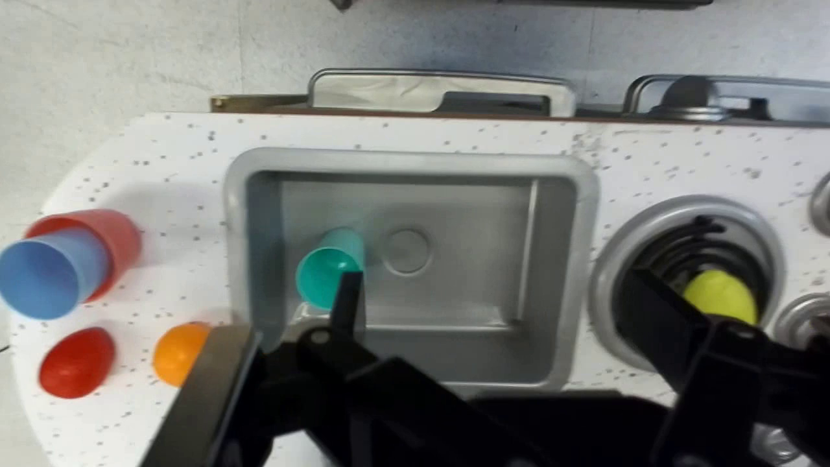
Question: Point to the sink.
Answer: [415, 161]

Question: Do you know how wide the yellow lemon is?
Answer: 0.028m

Question: Give the pixel coordinates of a blue cup.
Answer: [52, 272]

Question: Check whether the camera can see a coral-red cup.
Answer: Yes

